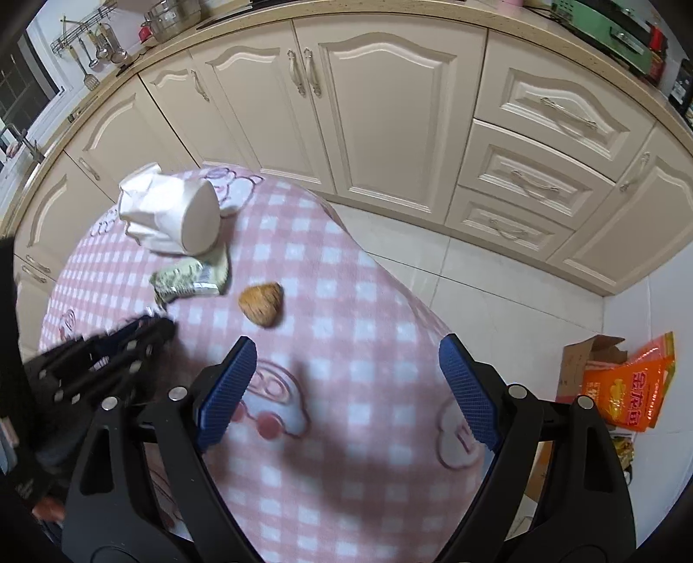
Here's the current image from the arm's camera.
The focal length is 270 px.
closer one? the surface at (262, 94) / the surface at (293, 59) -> The surface at (293, 59)
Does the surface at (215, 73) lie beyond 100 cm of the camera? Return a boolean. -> False
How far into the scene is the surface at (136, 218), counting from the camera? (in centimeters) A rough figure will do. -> 14 cm
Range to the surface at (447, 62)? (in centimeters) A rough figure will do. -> 38 cm
